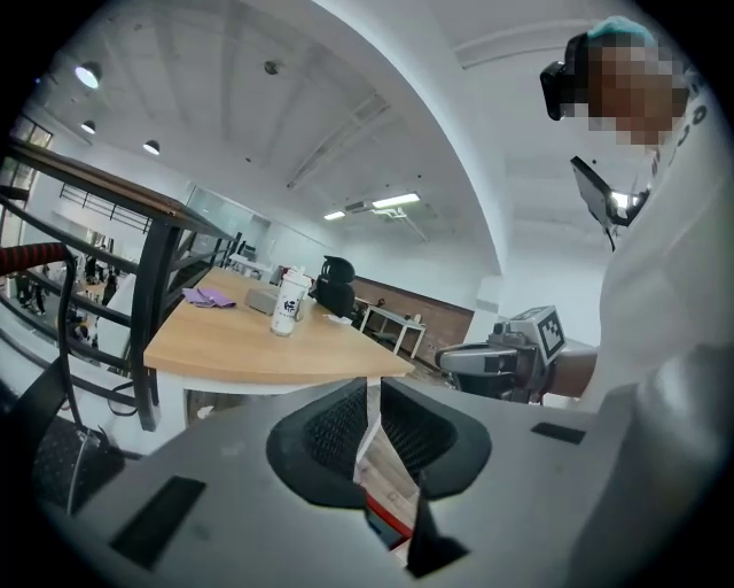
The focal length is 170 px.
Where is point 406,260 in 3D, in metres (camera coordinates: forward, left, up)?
(4.473, -0.935, 0.855)

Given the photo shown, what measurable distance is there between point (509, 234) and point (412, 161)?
2.183 metres

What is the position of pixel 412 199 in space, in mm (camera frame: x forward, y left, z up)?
(2920, -756, 1711)

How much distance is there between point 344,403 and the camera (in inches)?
3.22

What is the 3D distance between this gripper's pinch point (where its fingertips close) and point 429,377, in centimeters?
324.0

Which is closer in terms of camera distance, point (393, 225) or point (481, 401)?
point (481, 401)

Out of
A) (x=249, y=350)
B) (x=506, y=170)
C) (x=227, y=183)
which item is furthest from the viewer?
(x=227, y=183)

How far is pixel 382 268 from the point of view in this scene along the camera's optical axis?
4930mm

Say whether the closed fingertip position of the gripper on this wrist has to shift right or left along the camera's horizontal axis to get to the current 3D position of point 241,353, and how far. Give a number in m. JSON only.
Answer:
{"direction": "left", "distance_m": 0.288}

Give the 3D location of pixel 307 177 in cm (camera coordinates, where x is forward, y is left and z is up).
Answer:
(420.4, 176.6, 323.2)

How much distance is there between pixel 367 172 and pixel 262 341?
159.50 inches

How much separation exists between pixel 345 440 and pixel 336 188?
543.5cm

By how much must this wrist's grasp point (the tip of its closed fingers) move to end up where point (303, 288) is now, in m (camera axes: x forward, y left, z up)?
(0.379, 0.206, 0.064)

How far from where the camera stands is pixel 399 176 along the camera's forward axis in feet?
10.179

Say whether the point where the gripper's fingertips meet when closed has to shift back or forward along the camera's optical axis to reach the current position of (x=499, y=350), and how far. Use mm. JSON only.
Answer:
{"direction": "forward", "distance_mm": 82}

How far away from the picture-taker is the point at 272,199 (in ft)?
15.650

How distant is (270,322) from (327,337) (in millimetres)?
225

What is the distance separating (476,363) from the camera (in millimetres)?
188

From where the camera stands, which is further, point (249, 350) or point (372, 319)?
point (372, 319)

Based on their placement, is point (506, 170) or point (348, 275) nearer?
point (348, 275)

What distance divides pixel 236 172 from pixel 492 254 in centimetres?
669.3

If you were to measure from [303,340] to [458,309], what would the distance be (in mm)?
3457

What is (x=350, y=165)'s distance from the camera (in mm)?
3314

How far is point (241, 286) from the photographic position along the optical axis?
0.810 metres

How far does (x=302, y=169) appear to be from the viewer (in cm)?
387.4

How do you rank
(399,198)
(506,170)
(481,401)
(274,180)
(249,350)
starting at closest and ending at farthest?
(481,401) < (249,350) < (506,170) < (399,198) < (274,180)

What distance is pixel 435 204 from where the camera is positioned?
3.446 meters
